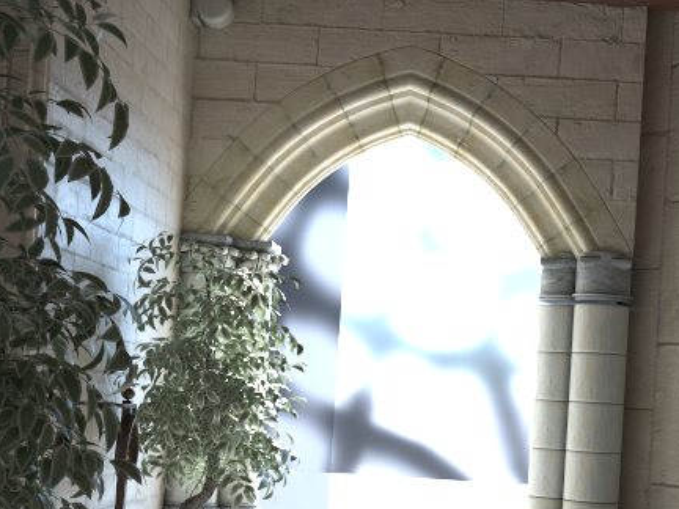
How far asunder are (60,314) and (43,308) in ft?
0.55

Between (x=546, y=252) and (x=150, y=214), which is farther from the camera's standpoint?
(x=546, y=252)

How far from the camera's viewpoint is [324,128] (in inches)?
266

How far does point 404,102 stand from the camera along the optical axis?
6.79m

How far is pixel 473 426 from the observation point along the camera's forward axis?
8.29 m

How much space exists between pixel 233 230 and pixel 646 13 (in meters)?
2.22

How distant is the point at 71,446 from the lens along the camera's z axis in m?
2.23

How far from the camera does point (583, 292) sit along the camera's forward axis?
21.2 ft

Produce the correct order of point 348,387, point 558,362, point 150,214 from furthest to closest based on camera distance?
point 348,387 → point 558,362 → point 150,214

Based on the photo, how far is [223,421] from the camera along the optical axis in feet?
17.5

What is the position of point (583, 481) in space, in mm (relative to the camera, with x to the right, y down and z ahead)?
(1129, 1051, 6327)

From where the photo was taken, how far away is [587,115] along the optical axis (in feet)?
21.5

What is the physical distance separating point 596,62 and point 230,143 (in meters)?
1.77

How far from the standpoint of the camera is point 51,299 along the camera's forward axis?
2314 mm

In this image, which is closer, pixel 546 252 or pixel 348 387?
pixel 546 252

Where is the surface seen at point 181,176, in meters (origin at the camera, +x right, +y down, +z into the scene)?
(-0.72, -0.35, 6.64)

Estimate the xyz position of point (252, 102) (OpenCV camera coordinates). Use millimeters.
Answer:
(-402, -709, 6736)

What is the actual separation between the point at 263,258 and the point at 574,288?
150 cm

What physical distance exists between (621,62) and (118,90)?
7.90 ft

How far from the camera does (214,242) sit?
6.66 meters

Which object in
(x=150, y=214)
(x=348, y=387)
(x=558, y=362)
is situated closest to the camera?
(x=150, y=214)

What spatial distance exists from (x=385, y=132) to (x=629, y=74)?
3.94ft

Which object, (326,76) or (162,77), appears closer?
(162,77)
